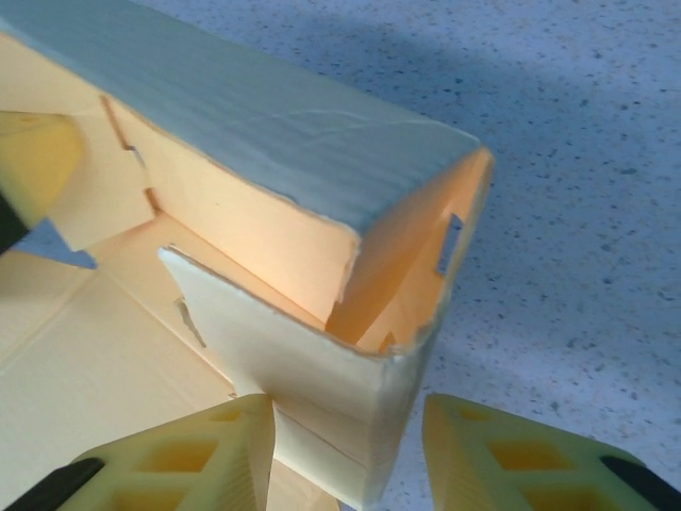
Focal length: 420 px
The 3D distance between the spot at (614,80) and the spot at (326,389) comes to 25.4 cm.
In camera coordinates, the spot at (626,219) has a depth of 21.3 cm.
Depth-wise, of the spot at (477,121) and the spot at (654,364), the nearer is the spot at (654,364).
The spot at (603,340) is at a depth of 20.1 cm.
